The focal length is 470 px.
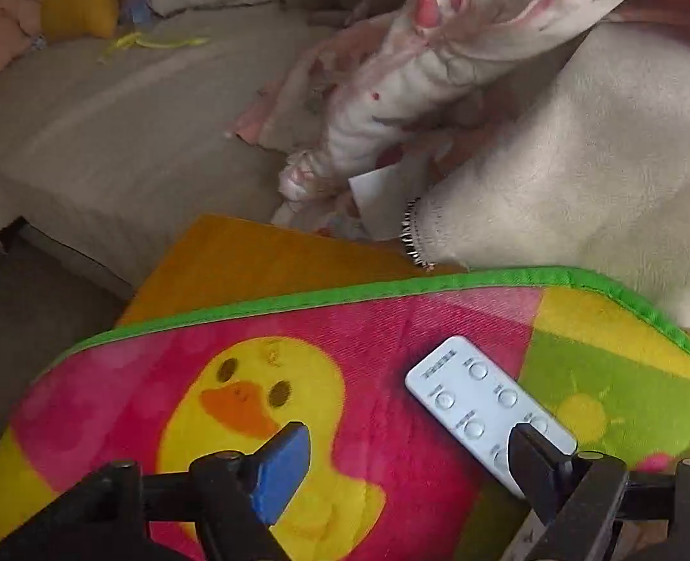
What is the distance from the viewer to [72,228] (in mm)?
688

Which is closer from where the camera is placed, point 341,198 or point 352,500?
point 352,500

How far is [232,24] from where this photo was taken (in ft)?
2.61

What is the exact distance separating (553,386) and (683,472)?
0.496 feet

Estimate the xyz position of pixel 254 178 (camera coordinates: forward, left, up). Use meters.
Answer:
(0.489, 0.096, 0.107)

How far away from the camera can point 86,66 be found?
93.1 cm

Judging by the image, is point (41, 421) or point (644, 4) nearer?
point (644, 4)

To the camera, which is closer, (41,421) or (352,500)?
(352,500)

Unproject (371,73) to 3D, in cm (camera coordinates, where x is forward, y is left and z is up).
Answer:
(28.8, -1.4, 13.3)

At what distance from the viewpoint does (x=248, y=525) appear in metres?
0.07

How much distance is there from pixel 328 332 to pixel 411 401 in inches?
2.39

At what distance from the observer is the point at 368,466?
0.694 feet

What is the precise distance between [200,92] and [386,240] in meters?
0.47

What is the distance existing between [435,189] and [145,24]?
3.735 feet

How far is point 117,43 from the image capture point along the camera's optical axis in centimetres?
96.9

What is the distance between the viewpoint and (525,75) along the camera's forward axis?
0.841 feet

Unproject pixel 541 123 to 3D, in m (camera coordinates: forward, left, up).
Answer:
(0.194, -0.086, 0.072)

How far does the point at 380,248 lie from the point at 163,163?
0.37 m

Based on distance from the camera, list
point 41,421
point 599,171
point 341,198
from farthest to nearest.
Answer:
point 341,198
point 41,421
point 599,171

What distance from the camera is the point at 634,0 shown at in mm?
180

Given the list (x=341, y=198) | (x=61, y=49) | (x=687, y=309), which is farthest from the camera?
(x=61, y=49)

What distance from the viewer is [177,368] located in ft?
0.86
